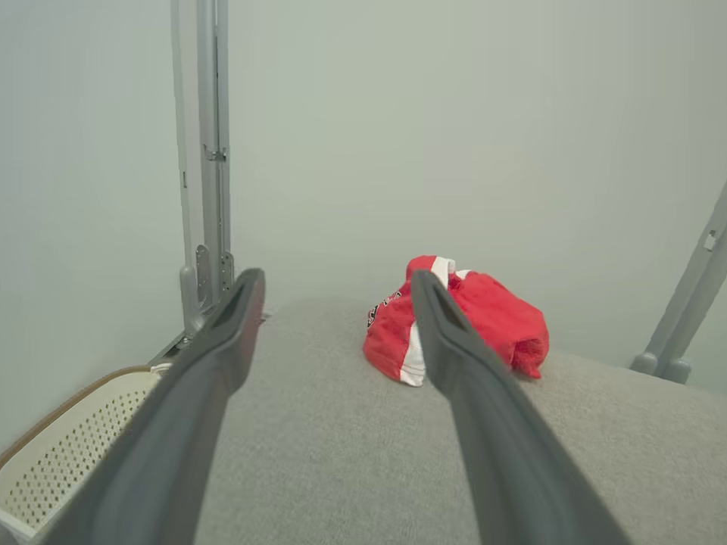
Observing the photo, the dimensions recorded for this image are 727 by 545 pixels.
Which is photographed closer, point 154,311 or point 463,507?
point 463,507

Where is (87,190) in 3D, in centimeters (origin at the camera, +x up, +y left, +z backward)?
(11.4, 38.3, -47.1)

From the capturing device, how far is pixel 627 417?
380 mm

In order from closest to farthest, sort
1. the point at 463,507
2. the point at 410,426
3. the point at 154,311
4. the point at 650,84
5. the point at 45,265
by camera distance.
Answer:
the point at 463,507 < the point at 410,426 < the point at 45,265 < the point at 650,84 < the point at 154,311

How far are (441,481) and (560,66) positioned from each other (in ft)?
1.933

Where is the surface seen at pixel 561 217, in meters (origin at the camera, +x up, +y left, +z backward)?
(0.093, -0.333, -0.651)

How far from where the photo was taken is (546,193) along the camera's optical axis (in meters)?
0.640

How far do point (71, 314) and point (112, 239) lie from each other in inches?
4.93

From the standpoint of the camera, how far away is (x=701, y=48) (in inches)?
20.19

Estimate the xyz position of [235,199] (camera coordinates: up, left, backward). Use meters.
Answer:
(0.160, 0.277, -0.780)

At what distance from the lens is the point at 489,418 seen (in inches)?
2.85

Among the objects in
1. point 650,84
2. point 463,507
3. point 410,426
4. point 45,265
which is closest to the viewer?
point 463,507

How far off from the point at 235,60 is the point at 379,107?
290mm

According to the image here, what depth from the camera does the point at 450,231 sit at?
0.706 metres

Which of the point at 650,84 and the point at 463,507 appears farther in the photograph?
the point at 650,84

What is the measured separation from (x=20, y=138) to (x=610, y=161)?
0.803m

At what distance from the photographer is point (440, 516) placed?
0.265 m

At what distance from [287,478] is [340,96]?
60.0cm

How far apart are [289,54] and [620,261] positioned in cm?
67.4

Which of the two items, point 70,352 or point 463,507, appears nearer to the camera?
point 463,507

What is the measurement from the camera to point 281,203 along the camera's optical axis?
760 millimetres

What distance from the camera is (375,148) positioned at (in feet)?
2.210

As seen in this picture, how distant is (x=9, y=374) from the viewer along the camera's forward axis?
0.413 meters
